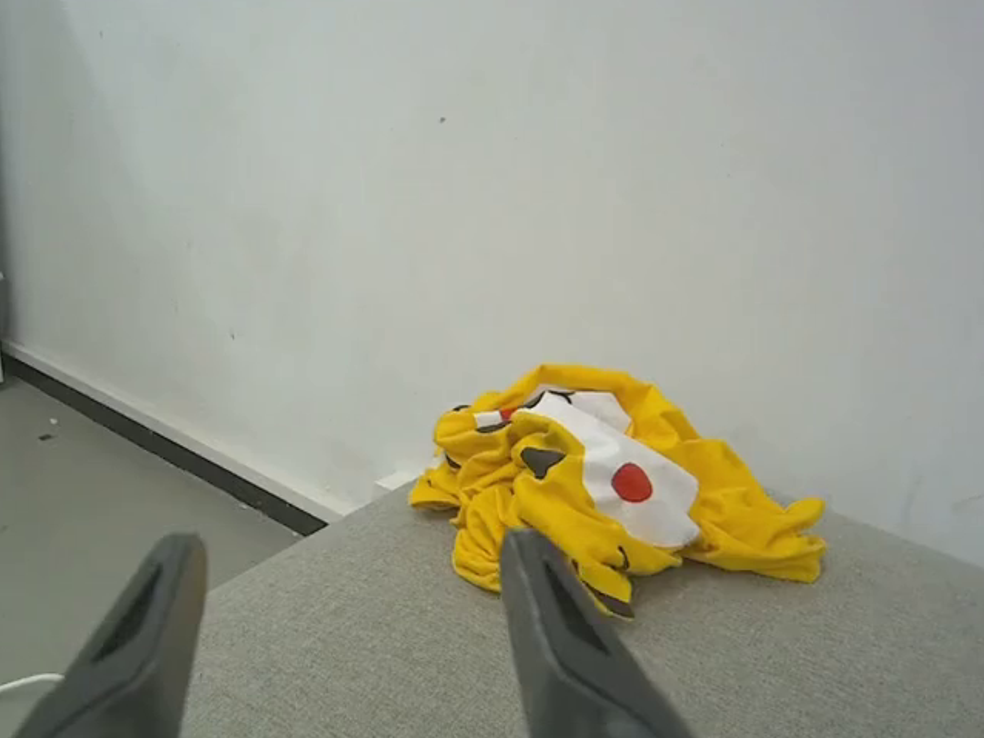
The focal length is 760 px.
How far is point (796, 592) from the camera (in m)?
0.409
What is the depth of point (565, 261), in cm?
75.4
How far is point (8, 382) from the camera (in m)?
1.525
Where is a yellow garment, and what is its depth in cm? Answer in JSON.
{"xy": [579, 461], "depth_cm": 38.0}
